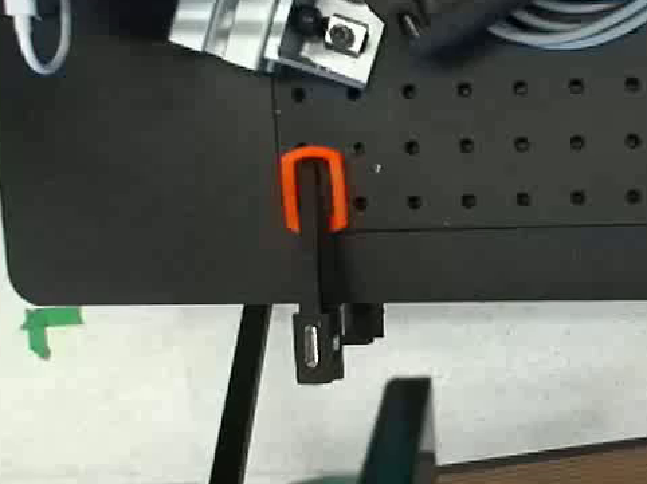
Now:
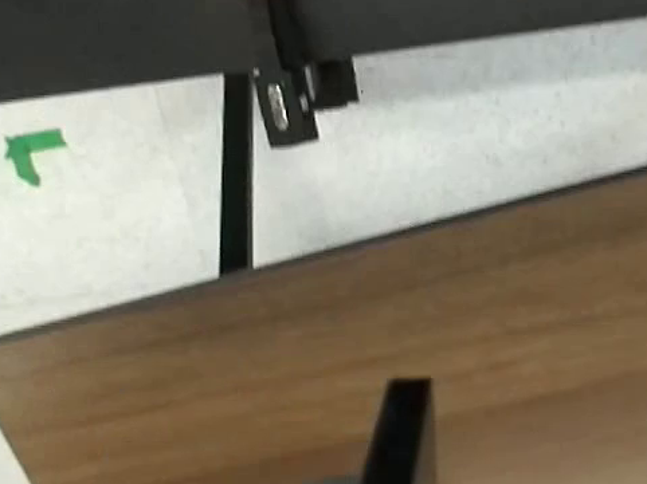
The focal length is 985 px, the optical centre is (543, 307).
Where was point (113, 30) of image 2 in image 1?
[165, 251]
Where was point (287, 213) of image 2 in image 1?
[287, 416]
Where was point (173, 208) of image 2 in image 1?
[175, 396]
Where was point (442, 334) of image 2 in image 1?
out of view
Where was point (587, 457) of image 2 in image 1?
out of view
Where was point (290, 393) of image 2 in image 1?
out of view
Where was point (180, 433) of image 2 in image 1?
out of view
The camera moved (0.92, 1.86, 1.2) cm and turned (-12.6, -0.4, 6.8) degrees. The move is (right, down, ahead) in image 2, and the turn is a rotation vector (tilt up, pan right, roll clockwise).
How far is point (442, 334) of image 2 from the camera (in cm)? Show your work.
Same point in image 1: out of view, so can't triangulate
Depth by eye ~ 52.1 cm
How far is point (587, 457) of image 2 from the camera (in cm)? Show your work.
Same point in image 1: out of view, so can't triangulate
Depth by eye ~ 54.9 cm
